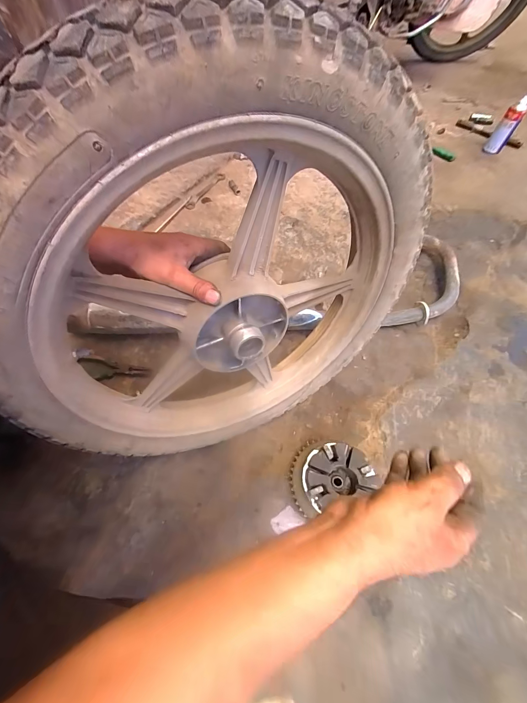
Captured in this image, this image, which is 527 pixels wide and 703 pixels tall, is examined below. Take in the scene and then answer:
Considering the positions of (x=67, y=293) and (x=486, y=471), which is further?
(x=486, y=471)

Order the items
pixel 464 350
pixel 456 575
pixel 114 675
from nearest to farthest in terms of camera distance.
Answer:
1. pixel 114 675
2. pixel 456 575
3. pixel 464 350

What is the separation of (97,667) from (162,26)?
0.411m

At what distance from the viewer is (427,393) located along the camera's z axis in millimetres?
739

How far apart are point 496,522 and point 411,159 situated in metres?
0.676

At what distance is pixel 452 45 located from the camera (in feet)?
6.218

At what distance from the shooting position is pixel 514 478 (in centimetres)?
66.9

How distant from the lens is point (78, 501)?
0.552 meters

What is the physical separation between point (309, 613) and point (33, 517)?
58.9 cm

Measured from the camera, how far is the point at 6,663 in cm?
22.5

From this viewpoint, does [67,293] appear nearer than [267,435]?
Yes

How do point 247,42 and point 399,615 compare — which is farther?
point 399,615

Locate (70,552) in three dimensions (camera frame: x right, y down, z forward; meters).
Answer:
(-0.371, 0.379, 0.526)

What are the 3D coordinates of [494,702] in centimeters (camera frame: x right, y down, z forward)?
(35.1, 54.5, 50.6)

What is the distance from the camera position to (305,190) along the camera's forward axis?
3.610ft

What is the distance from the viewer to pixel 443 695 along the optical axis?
19.45 inches

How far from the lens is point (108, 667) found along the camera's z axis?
0.187 metres

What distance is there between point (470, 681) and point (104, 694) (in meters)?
0.624

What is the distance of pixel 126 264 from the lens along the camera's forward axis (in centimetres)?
32.1

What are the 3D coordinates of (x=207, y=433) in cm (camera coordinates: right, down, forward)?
(-11.4, 15.2, 54.7)

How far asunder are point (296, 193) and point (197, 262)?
888 millimetres

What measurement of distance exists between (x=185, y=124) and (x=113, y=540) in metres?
0.659

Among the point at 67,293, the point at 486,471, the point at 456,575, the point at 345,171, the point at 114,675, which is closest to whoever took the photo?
the point at 114,675
